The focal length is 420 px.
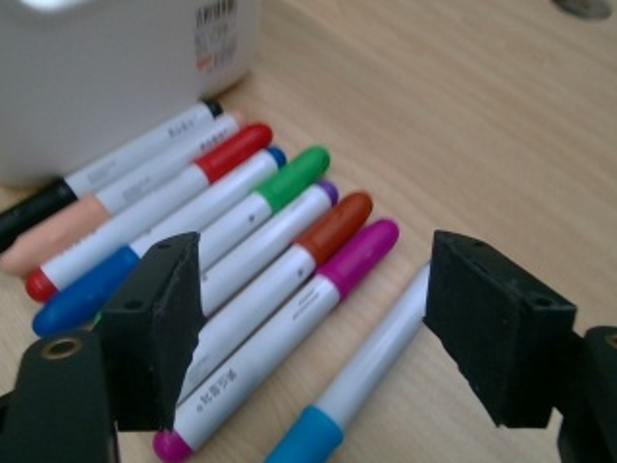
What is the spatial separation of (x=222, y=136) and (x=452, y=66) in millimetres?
170

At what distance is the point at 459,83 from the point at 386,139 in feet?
0.252

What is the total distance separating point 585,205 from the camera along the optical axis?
9.36 inches

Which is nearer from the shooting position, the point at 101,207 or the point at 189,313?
the point at 189,313

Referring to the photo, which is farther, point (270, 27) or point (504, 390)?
point (270, 27)

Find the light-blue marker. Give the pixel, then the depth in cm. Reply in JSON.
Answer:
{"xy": [373, 363], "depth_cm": 16.4}

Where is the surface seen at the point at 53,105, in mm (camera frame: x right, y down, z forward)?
(-101, -50, 158)

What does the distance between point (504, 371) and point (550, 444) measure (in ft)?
0.423

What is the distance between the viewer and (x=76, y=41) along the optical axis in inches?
5.77

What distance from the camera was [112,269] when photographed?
0.544ft

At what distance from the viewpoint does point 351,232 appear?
7.70 inches

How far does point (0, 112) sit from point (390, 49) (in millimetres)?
235

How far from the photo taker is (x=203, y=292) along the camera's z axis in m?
0.167

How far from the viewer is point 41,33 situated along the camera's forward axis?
0.446ft

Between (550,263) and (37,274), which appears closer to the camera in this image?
(37,274)

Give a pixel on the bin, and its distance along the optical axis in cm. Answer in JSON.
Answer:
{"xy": [64, 66], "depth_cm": 15.0}

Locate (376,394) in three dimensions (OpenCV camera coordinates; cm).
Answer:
(2.7, 6.6, 17.1)

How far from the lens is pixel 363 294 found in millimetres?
193

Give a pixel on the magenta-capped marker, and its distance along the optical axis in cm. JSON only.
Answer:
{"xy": [295, 319], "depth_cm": 16.7}

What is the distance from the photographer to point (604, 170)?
0.253 m
